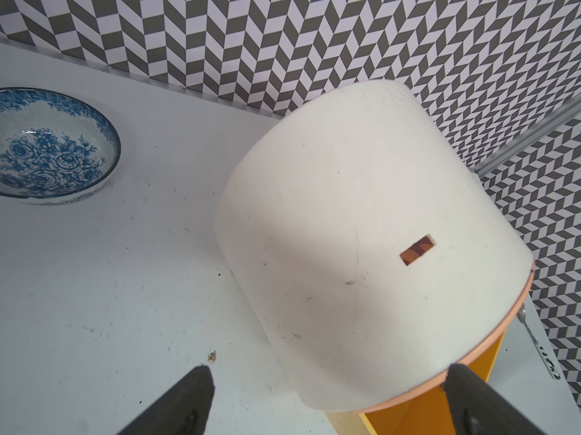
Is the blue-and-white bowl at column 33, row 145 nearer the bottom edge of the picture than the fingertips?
No.

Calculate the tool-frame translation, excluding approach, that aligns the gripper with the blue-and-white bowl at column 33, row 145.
Move the gripper 12.0 in left and 1.9 in up.

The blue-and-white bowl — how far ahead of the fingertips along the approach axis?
8.3 in along the approach axis.

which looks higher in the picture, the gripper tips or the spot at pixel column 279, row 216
The spot at pixel column 279, row 216 is higher in the picture.

